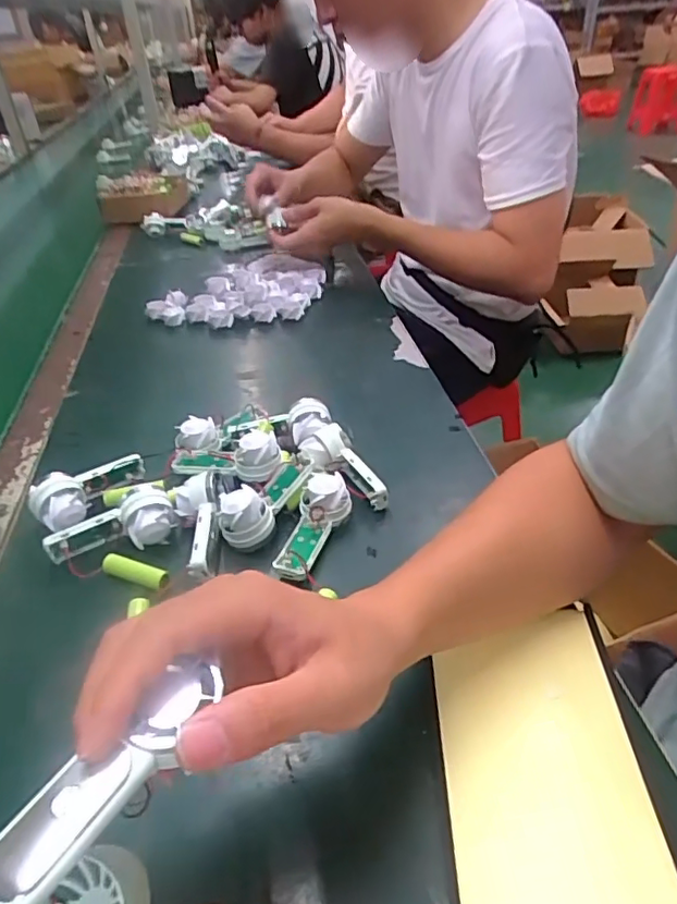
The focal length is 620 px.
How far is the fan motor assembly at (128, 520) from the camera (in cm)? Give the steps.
Endpoints: (42, 546), (174, 508)
Real size ≈ 10.4 cm
Size in the image = √((174 - 42)² + (546 - 508)²) = 137 px
Distance = focal length · real size / size in the image = 620 · 10.4 / 137 = 47.1 cm
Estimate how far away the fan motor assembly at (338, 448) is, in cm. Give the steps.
Endpoints: (296, 402), (381, 511)
Real size ≈ 11.8 cm
Size in the image = √((381 - 296)² + (511 - 402)²) = 138 px
Distance = focal length · real size / size in the image = 620 · 11.8 / 138 = 53.0 cm
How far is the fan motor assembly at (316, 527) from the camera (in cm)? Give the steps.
Endpoints: (339, 473), (293, 582)
Real size ≈ 8.8 cm
Size in the image = √((339 - 293)² + (582 - 473)²) = 118 px
Distance = focal length · real size / size in the image = 620 · 8.8 / 118 = 46.2 cm
